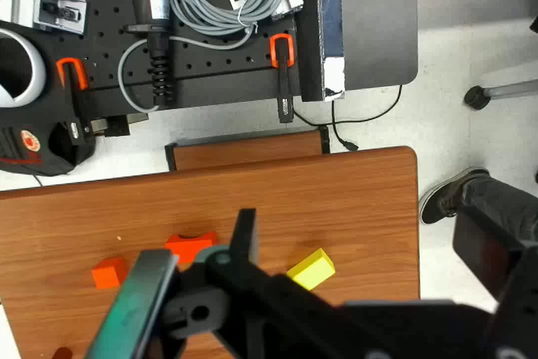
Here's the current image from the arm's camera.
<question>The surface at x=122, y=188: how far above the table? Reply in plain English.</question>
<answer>It's 0.000 m up.</answer>
